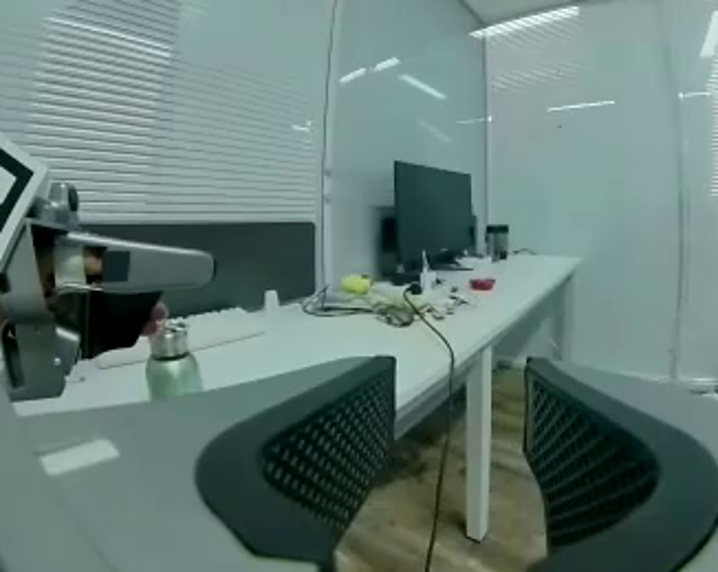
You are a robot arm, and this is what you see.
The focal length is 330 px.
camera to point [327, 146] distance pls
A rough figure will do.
110 cm, roughly.
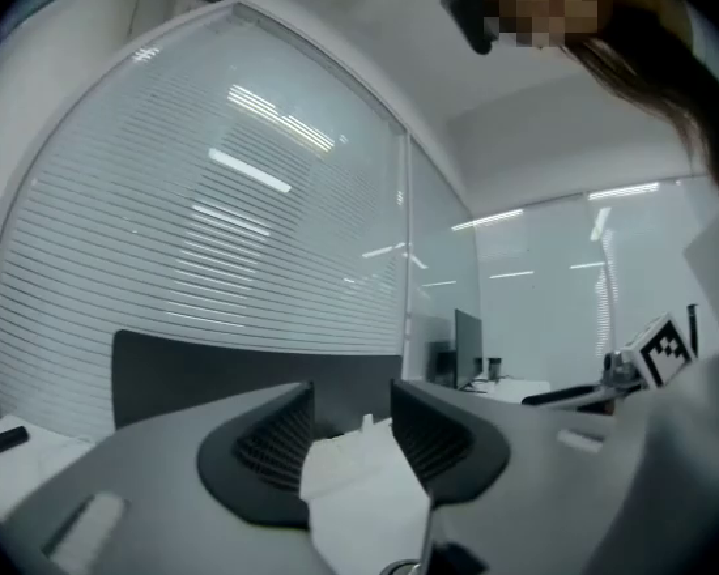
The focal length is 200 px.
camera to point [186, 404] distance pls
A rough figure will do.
26 cm, roughly.
